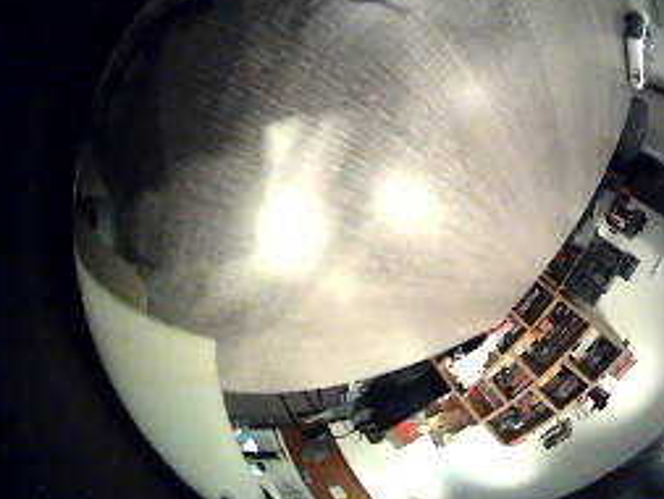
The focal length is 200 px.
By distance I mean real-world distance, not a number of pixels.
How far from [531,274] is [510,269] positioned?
142 mm

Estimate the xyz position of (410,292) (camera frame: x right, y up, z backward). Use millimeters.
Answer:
(58, -35, -144)

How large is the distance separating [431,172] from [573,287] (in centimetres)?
210.9

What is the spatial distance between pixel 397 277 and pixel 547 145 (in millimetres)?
170

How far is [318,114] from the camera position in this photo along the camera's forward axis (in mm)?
66

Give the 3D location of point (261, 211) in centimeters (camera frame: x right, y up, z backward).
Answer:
(-3.0, 1.5, -8.6)

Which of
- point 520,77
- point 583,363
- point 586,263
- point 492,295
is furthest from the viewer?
point 586,263

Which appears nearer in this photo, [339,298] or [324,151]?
[324,151]

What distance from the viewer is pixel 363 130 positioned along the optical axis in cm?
7.1

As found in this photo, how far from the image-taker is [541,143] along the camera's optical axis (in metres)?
0.077

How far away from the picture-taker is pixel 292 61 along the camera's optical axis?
0.053 meters

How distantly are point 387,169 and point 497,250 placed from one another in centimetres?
15.4

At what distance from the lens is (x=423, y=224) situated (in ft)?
0.347

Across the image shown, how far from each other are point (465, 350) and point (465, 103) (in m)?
1.522

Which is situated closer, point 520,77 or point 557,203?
point 520,77

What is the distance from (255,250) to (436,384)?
2.509 metres

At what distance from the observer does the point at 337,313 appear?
0.137m

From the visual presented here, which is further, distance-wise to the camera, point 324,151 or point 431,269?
point 431,269

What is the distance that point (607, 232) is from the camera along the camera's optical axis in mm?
447

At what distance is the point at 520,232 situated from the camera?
14.0cm

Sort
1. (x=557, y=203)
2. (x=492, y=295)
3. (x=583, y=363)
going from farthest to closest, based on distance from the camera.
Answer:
(x=583, y=363), (x=492, y=295), (x=557, y=203)

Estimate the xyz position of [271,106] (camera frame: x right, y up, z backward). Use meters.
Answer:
(-0.026, 0.047, -0.062)

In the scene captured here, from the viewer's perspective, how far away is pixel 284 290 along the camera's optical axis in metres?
0.115
